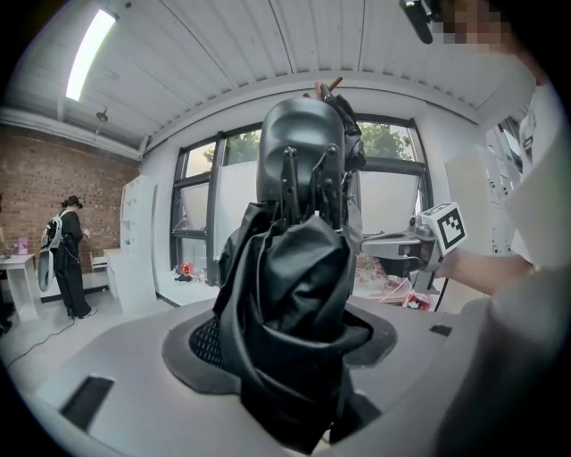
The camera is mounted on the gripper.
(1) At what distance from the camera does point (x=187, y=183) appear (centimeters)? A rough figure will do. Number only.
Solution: 185
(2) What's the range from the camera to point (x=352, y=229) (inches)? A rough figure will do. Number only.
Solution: 13
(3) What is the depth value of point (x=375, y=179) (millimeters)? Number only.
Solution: 1262
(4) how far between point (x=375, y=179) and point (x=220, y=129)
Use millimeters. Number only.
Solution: 2194
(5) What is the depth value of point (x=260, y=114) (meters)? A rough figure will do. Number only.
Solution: 1.41
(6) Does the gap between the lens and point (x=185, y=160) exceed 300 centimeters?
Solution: no
